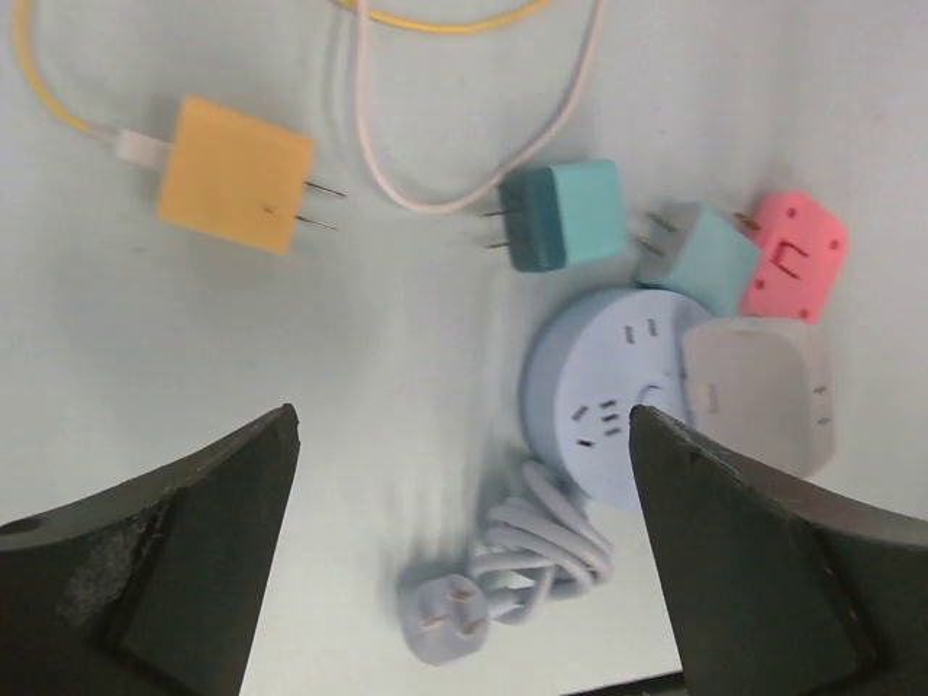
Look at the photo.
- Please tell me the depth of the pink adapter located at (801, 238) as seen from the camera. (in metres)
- ~0.289 metres.
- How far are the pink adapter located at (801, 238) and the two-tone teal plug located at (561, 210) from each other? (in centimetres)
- ~14.7 centimetres.
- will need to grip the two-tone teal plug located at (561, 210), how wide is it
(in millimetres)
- ~50 millimetres.
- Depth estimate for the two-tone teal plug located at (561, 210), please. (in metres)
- ~0.226 metres.
